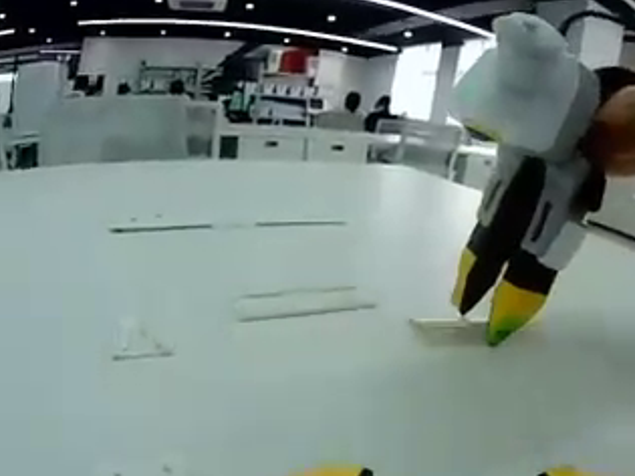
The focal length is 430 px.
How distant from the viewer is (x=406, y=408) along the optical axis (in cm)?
20.4

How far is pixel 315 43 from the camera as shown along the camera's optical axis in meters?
6.250

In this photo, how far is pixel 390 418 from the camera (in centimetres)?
19.6

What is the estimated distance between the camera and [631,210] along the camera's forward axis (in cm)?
380.7

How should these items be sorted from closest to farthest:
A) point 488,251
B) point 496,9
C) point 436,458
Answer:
point 436,458 < point 488,251 < point 496,9

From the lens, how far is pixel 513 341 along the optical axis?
0.272 metres

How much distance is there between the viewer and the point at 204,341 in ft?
0.847

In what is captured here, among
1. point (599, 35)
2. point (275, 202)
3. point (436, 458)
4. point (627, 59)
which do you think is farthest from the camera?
point (627, 59)

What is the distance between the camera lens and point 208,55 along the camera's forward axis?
6373 millimetres

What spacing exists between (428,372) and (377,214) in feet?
1.275

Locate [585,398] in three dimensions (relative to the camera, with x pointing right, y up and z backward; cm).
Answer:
(15.5, -9.7, -20.3)

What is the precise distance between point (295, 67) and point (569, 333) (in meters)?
6.266

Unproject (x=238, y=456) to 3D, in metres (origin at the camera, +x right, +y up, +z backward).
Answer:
(-0.040, -0.092, -0.168)

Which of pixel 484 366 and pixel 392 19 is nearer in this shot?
pixel 484 366

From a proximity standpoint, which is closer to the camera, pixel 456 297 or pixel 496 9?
pixel 456 297

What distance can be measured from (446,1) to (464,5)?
0.816ft

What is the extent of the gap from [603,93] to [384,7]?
629.7 centimetres

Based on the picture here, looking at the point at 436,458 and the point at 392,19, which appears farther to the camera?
the point at 392,19

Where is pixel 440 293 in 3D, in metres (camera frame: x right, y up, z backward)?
(0.104, -0.047, -0.349)

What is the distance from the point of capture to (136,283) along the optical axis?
1.088 feet

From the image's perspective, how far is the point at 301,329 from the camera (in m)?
0.281

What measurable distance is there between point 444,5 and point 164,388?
238.30 inches

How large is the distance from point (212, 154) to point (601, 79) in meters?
2.172
